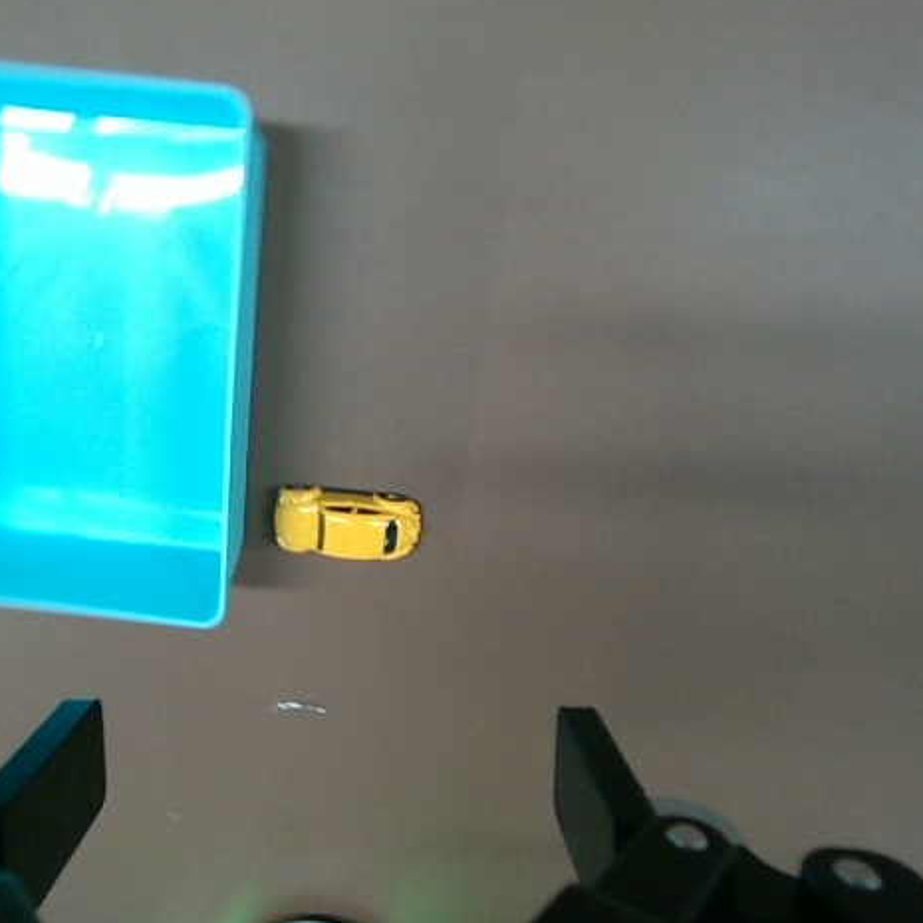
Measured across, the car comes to 4.8cm.
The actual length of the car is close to 10.6cm.
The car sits 54.3cm from the camera.
